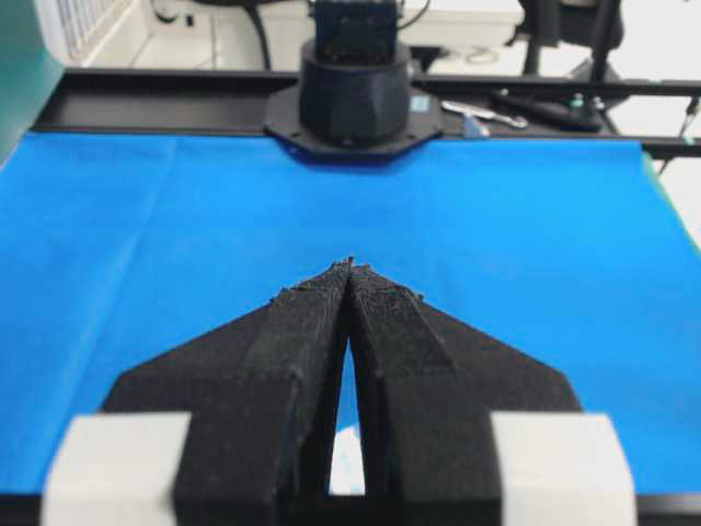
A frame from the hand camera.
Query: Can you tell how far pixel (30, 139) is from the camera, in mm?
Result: Approximately 798 mm.
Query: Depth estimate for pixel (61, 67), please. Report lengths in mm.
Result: Approximately 944 mm.
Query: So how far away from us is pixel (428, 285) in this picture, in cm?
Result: Approximately 59.2 cm.
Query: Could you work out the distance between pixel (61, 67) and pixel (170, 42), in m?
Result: Approximately 2.078 m.
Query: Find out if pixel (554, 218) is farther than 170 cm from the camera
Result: No.
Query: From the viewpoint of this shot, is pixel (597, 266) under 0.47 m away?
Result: No.
